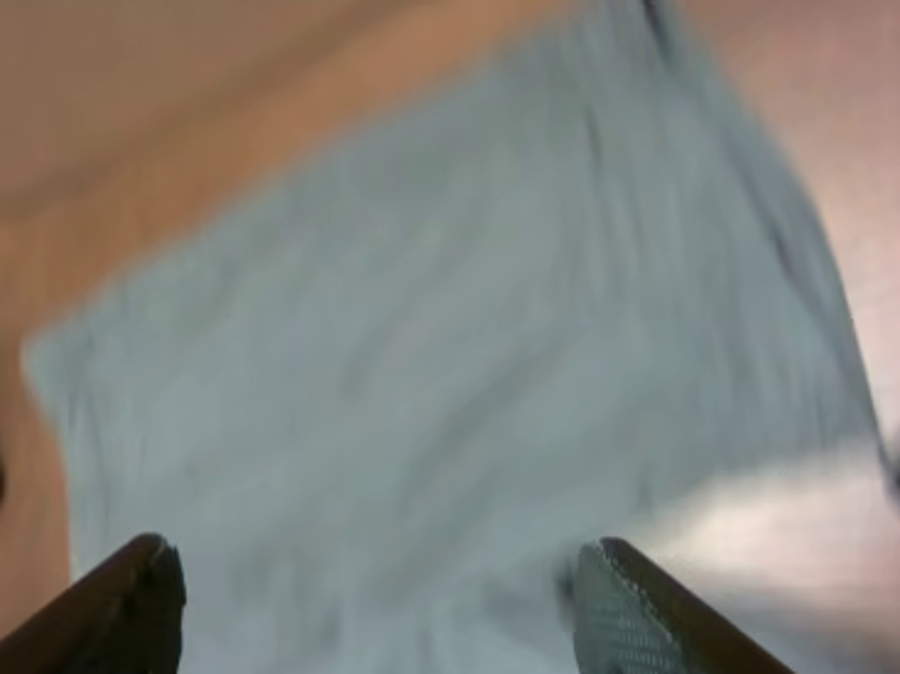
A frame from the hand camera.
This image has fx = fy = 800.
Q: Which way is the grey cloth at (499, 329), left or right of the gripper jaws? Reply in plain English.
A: To center on the grey cloth at (499, 329), the arm must translate right.
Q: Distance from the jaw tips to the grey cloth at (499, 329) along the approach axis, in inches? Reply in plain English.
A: The approach depth from the fingertips to the grey cloth at (499, 329) is about 12.9 inches.
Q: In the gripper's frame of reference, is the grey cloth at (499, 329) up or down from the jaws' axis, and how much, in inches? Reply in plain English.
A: The up/down offset of the grey cloth at (499, 329) from the tool axis, in the gripper's own frame, is 5.4 inches down.
